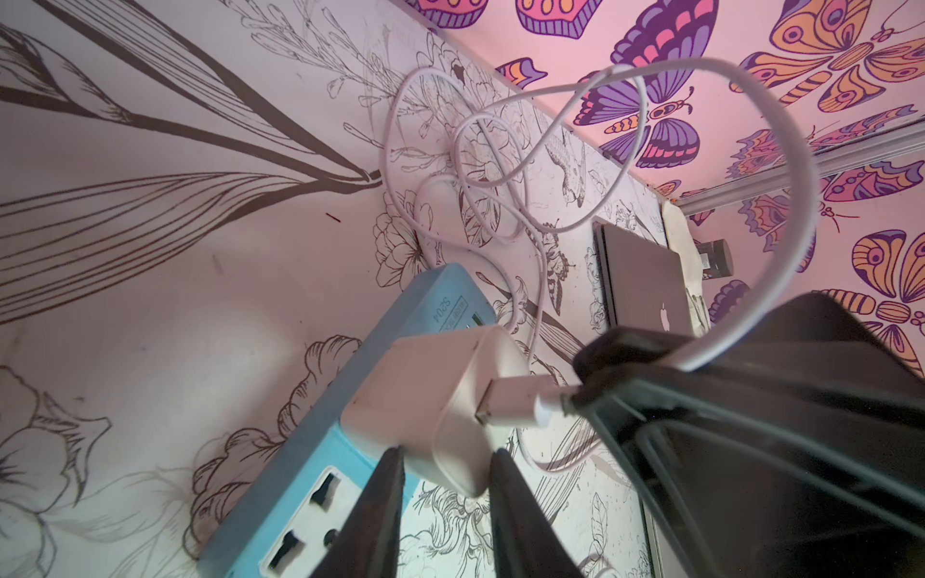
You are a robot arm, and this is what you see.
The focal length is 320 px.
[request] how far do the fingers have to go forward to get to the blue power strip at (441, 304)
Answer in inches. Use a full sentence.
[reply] In the pointing direction, the distance still to close between the jaws and the blue power strip at (441, 304) is 3.3 in.
